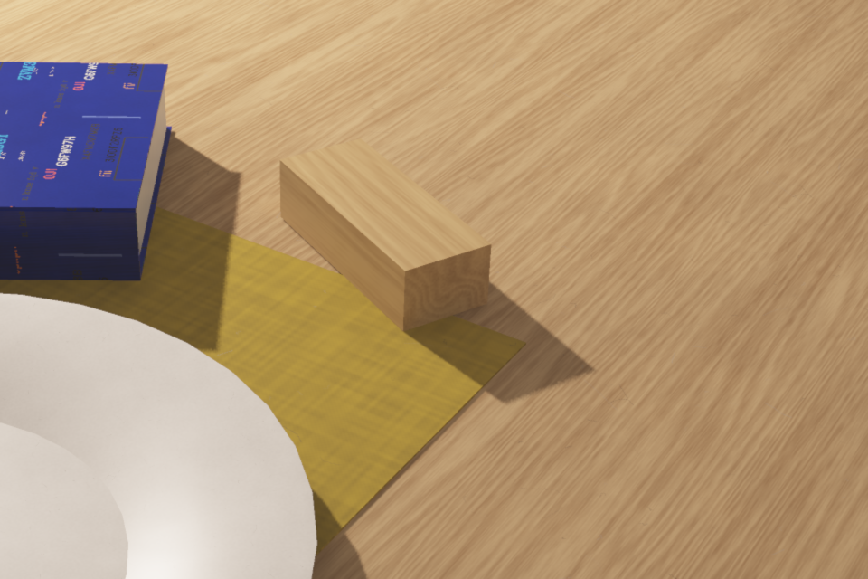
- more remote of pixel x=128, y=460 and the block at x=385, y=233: the block at x=385, y=233
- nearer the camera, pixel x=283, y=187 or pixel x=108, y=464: pixel x=108, y=464
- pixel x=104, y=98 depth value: 61.6 centimetres
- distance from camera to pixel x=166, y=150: 64.1 centimetres
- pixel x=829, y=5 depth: 79.9 centimetres
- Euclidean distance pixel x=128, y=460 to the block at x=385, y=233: 12.9 centimetres
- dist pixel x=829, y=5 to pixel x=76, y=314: 45.1 centimetres
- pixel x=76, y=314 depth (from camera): 51.7 centimetres
